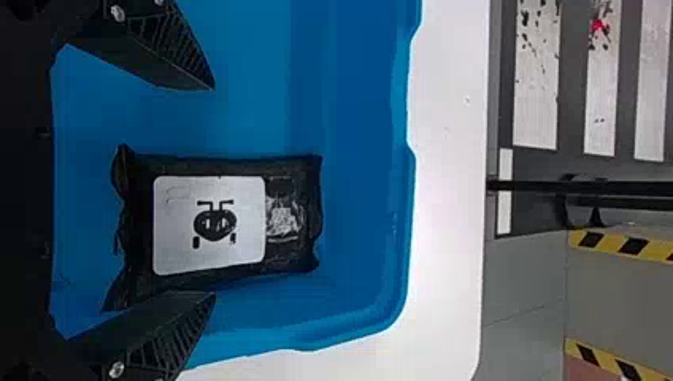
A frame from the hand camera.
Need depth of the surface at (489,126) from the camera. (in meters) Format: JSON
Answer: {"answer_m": 1.591}
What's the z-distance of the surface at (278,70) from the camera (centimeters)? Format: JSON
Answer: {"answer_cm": 26.3}
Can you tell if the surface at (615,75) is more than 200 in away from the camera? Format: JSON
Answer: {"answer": false}
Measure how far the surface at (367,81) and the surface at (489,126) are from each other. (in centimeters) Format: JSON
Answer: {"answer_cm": 151.5}
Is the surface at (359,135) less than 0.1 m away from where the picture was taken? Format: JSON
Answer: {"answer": false}
